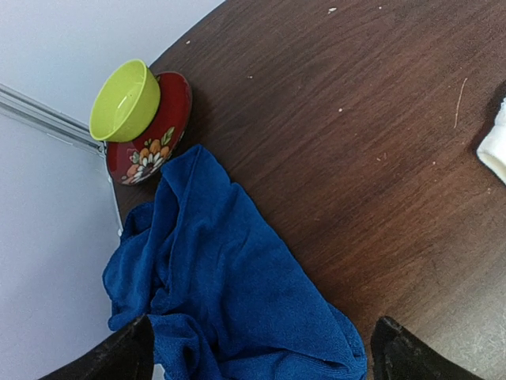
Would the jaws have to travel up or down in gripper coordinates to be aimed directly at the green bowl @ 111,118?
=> up
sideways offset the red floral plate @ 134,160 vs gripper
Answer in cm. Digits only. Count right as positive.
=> -16.2
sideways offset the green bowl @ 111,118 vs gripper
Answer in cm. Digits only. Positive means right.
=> -20.7
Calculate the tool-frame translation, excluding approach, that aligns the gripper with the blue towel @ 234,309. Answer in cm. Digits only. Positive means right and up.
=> -2.2, -7.4
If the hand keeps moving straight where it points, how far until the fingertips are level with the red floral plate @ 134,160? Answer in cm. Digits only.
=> 23.7
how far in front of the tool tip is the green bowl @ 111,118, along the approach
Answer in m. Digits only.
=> 0.267
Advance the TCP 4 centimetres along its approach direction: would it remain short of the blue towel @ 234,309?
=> Yes
